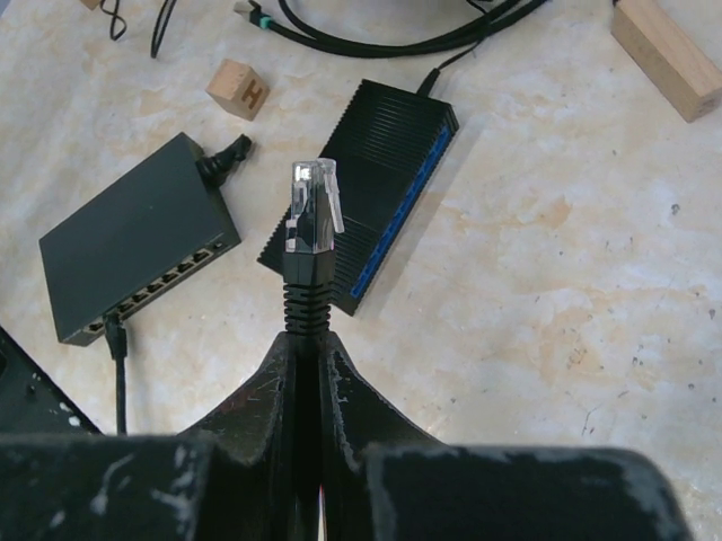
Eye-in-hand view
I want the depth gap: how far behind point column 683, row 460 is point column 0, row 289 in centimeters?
19.1 centimeters.
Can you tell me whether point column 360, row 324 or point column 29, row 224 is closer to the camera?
Point column 360, row 324.
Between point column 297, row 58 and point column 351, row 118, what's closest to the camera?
Point column 351, row 118.
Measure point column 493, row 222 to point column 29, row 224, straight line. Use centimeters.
41.7 centimeters.
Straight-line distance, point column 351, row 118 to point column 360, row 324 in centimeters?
13.2 centimeters.
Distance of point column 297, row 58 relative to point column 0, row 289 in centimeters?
34.2 centimeters.
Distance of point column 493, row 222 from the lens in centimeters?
29.5 centimeters.
